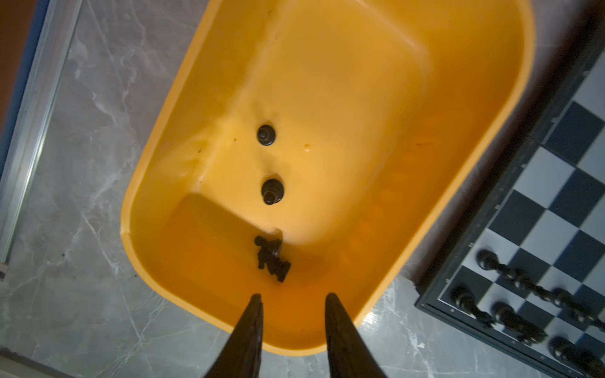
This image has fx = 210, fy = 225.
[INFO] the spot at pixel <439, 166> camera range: 14 centimeters.
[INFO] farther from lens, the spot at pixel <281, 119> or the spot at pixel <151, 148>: The spot at pixel <281, 119>.
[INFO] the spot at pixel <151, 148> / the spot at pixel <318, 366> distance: 25 centimeters.
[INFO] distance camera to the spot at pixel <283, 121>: 18 centimeters.
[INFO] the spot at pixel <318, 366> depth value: 23 centimeters.
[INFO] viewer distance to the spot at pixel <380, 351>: 22 centimeters.
